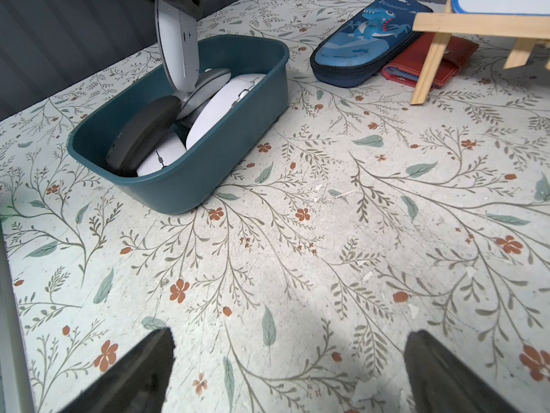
[request] So which is further, the surface at (x=391, y=107) or the surface at (x=477, y=378)?
1) the surface at (x=477, y=378) 2) the surface at (x=391, y=107)
[reply] 2
[request] Give the depth of the surface at (x=418, y=388) relative to the camera.
1) 175 millimetres 2) 88 millimetres 3) 350 millimetres 4) 44 millimetres
[reply] 2
[request] Between the surface at (x=384, y=184) and the surface at (x=190, y=52), what's closest to the camera?
1) the surface at (x=384, y=184) 2) the surface at (x=190, y=52)
[reply] 1
[request] Where along the depth axis is the surface at (x=355, y=220), counting from the camera?
1) 63 millimetres 2) 33 millimetres 3) 120 millimetres 4) 230 millimetres
[reply] 4
[request] How far does the surface at (x=253, y=245) lie from the point of view of this shot?
1) 156 millimetres 2) 103 millimetres 3) 237 millimetres
[reply] 3
